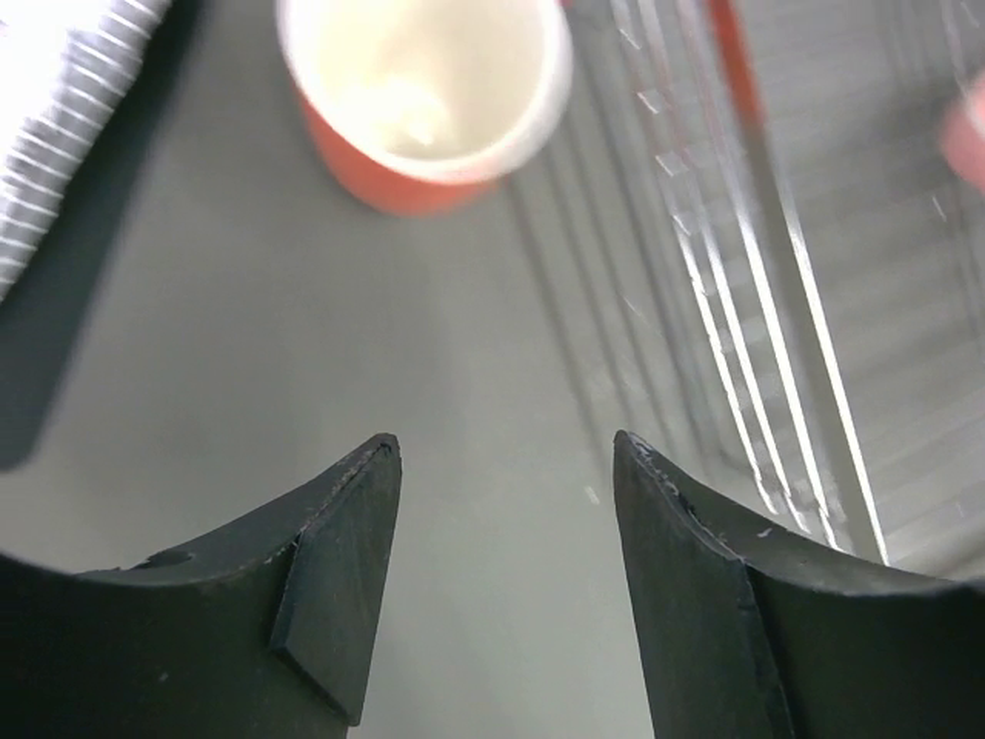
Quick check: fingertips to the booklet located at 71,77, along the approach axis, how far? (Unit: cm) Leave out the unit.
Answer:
14.0
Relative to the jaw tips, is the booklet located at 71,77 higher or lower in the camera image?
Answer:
higher
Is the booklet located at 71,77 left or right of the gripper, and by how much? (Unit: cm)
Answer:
16.0 left
